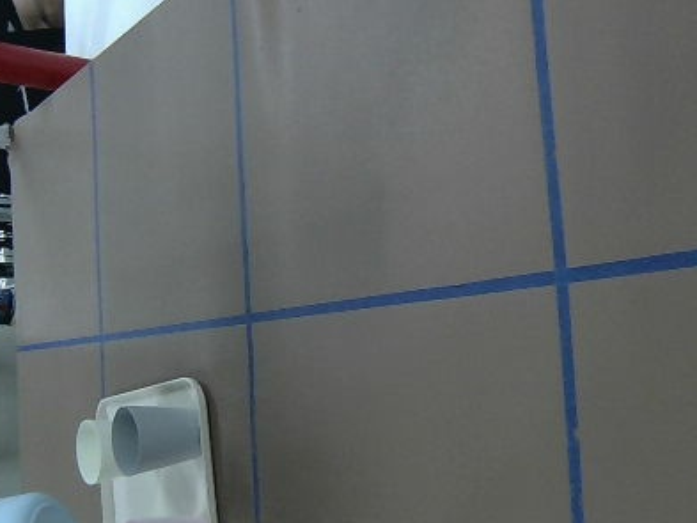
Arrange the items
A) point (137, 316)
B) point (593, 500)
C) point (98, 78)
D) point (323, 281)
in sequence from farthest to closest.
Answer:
point (98, 78), point (137, 316), point (323, 281), point (593, 500)

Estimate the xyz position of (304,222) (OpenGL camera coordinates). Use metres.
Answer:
(-0.041, 0.036, -0.774)

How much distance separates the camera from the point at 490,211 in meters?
0.59

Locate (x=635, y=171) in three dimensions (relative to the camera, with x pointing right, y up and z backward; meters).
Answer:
(0.174, 0.055, -0.497)

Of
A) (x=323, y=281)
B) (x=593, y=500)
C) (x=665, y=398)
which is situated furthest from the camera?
(x=323, y=281)

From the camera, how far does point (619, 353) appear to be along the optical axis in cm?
49.9

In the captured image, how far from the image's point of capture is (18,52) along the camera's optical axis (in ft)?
4.56

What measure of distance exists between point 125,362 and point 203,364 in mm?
218

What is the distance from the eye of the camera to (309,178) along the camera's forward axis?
770mm

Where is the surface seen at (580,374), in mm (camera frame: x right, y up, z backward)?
(150, -73, -522)

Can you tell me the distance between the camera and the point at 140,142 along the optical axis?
1.07 metres

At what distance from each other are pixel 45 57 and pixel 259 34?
71.3 centimetres

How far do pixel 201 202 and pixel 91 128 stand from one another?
363 millimetres

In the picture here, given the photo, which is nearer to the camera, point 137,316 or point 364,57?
point 364,57

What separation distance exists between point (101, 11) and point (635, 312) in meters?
1.21

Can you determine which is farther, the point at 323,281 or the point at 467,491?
the point at 323,281

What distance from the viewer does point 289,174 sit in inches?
31.29

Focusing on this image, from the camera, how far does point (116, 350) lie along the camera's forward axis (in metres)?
1.12

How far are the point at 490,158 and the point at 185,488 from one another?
566 mm

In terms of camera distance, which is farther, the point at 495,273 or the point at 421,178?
the point at 421,178

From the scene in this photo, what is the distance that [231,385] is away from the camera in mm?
873

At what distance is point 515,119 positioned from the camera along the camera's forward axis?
57.4cm

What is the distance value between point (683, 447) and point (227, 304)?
53.5 centimetres
